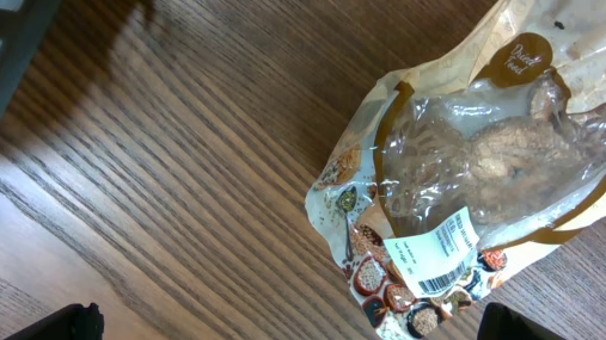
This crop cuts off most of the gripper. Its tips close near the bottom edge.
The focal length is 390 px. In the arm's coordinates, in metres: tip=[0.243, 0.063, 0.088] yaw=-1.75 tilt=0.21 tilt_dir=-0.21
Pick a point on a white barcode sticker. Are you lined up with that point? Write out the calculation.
White barcode sticker: at (433, 254)
Where the gripper would land: (284, 205)
Error right in the image ~ 0.067 m
Error up in the image ~ -0.014 m
Image right, in the arm's axes = (cos(yaw), sin(yaw)) = (cos(-1.75), sin(-1.75)) = (-0.178, -0.984)
Image up, in the arm's axes = (-sin(yaw), cos(yaw)) = (0.984, -0.178)
Move = error right * image right + error up * image up = 0.067 * (-0.178, -0.984) + (-0.014) * (0.984, -0.178) = (-0.026, -0.063) m
Goal = tip + move = (0.243, 0.063) + (-0.026, -0.063) = (0.217, 0.000) m
Distance to move = sqrt((-0.026)**2 + (-0.063)**2) = 0.068 m
Lined up (within 0.02 m)? 0.068 >= 0.02, so no
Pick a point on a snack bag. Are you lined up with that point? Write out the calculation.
Snack bag: at (505, 140)
Where the gripper would land: (284, 205)
Error right in the image ~ 0.088 m
Error up in the image ~ 0.038 m
Image right, in the arm's axes = (cos(yaw), sin(yaw)) = (cos(-1.75), sin(-1.75)) = (-0.178, -0.984)
Image up, in the arm's axes = (-sin(yaw), cos(yaw)) = (0.984, -0.178)
Move = error right * image right + error up * image up = 0.088 * (-0.178, -0.984) + 0.038 * (0.984, -0.178) = (0.022, -0.093) m
Goal = tip + move = (0.243, 0.063) + (0.022, -0.093) = (0.265, -0.030) m
Distance to move = sqrt(0.022**2 + (-0.093)**2) = 0.096 m
Lined up (within 0.02 m)? 0.096 >= 0.02, so no
